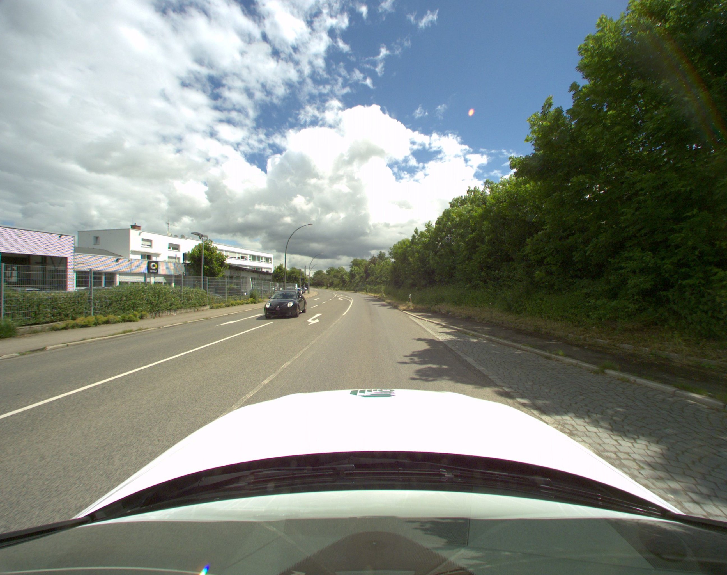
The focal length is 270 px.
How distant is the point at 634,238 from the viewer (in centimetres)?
763

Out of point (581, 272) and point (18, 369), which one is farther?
point (581, 272)

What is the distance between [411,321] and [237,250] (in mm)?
65073

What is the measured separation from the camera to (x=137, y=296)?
40.9 feet

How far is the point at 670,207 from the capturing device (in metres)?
6.08

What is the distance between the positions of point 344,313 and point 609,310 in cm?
1210

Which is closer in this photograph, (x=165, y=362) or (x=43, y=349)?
(x=165, y=362)

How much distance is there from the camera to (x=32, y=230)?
81.8 ft

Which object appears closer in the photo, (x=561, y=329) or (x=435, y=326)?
(x=561, y=329)

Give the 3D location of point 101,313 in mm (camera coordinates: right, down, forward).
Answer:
(-10719, 1084, 10905)

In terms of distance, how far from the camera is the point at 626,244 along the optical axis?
7.88 metres

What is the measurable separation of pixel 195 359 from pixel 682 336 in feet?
34.8

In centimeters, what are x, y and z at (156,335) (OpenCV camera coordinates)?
(-723, 165, 929)

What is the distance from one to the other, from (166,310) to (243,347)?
10.6 meters

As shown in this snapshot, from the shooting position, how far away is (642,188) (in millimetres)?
5642

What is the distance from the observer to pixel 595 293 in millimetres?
8297

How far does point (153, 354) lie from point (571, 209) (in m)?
11.0

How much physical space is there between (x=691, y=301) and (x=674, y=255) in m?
1.11

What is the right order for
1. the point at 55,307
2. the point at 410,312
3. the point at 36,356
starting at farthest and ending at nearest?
the point at 410,312
the point at 55,307
the point at 36,356

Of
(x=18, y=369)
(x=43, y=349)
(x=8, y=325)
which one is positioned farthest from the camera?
(x=8, y=325)

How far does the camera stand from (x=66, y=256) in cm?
2715

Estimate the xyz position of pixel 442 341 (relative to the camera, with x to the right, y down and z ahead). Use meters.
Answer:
(2.09, 1.56, 7.67)

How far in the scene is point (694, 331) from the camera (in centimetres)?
591
